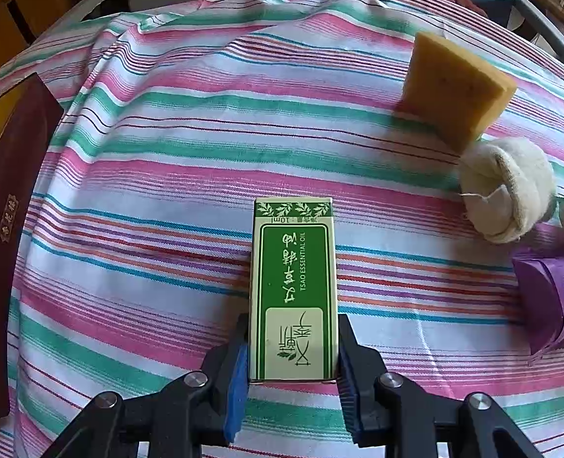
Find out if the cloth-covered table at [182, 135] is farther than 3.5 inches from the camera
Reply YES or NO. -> YES
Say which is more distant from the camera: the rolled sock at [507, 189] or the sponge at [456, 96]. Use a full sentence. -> Looking at the rolled sock at [507, 189] and the sponge at [456, 96], the one further back is the sponge.
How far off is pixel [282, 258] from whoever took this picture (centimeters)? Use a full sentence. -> The depth of pixel [282, 258] is 10.8 centimeters.
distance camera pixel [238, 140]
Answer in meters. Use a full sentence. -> Pixel [238, 140] sits 0.182 meters from the camera.
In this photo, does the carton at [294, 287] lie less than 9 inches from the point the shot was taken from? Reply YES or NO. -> YES
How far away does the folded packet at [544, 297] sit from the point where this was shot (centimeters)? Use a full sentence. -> Along the camera's viewing axis, the folded packet at [544, 297] is 10.7 centimeters out.
